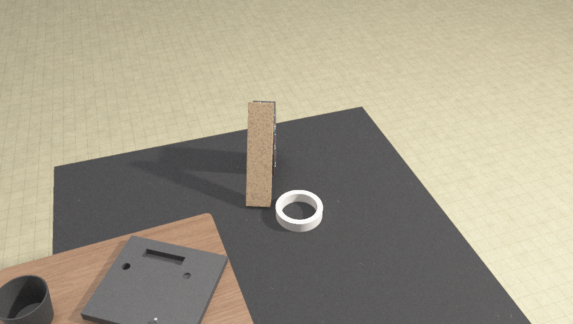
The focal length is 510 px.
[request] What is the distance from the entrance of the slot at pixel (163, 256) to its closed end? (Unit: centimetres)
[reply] 1.5
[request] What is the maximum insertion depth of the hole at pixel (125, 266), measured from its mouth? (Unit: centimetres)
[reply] 1.6
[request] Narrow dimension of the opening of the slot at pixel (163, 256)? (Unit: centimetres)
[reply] 2.0
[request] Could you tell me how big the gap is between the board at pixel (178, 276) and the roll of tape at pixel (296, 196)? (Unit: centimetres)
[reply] 13.7
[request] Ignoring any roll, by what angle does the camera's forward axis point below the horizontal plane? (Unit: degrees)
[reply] 41
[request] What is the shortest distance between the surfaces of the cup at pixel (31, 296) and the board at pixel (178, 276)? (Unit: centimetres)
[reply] 4.8
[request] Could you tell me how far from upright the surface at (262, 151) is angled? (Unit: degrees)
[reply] 31
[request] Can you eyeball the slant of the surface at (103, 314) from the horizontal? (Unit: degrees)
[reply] 1
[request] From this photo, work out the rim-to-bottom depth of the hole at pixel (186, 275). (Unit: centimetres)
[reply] 0.5
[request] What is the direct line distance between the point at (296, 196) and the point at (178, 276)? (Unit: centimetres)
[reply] 30.1
